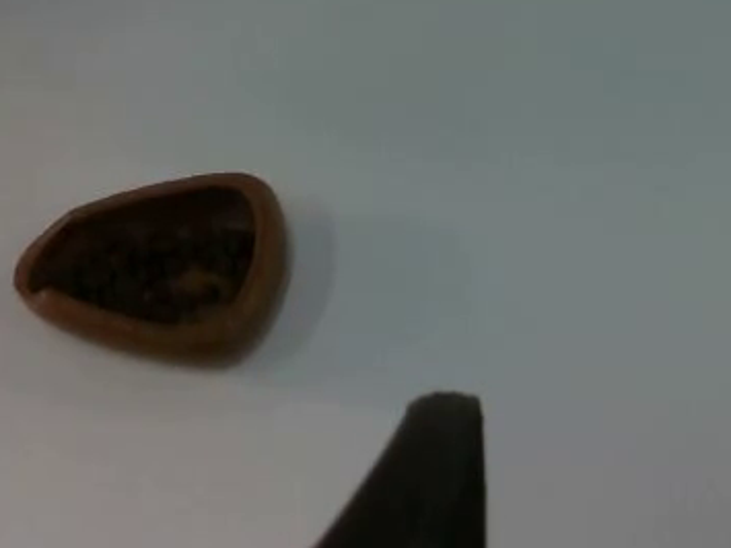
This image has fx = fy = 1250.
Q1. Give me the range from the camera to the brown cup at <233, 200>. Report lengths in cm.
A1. 46 cm

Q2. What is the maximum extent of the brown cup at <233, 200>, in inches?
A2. 4 in

